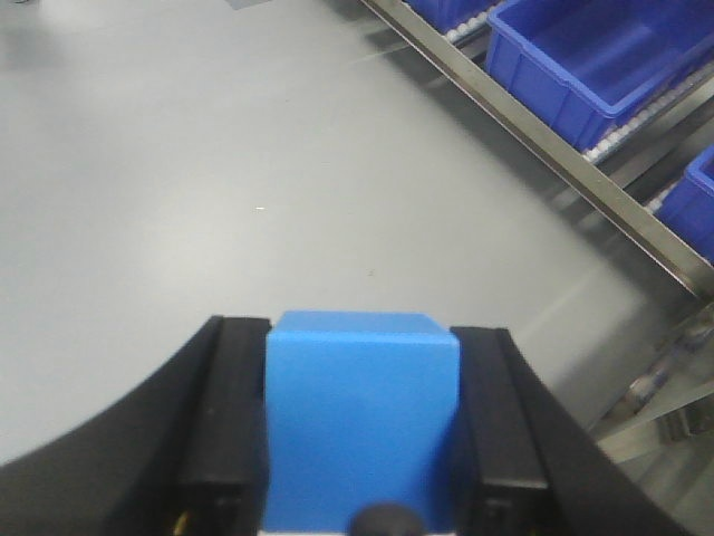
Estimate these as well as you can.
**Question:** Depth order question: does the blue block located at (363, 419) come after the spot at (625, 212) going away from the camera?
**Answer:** No.

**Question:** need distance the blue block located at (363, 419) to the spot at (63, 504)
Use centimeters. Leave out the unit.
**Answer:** 6.0

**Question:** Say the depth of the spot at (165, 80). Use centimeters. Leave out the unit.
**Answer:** 146.2

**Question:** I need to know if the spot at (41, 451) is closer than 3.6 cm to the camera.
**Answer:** No.

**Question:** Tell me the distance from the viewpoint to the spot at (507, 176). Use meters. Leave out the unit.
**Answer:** 1.455

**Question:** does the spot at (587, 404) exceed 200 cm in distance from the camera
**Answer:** No.

